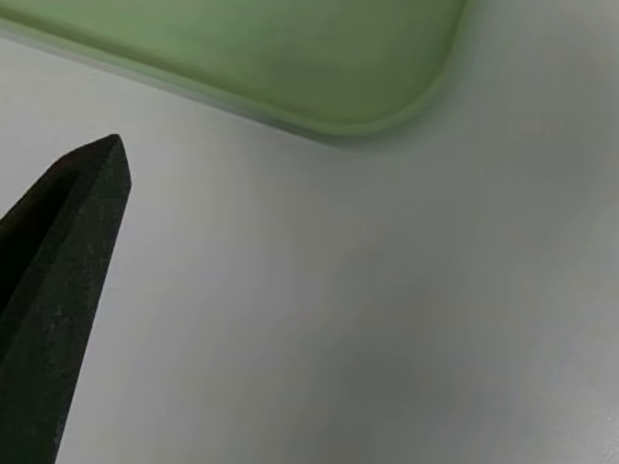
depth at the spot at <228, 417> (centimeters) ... 26.8
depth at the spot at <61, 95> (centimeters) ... 28.4
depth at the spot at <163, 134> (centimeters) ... 27.4
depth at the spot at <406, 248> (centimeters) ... 25.2
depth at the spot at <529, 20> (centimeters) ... 24.1
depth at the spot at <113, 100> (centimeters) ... 27.9
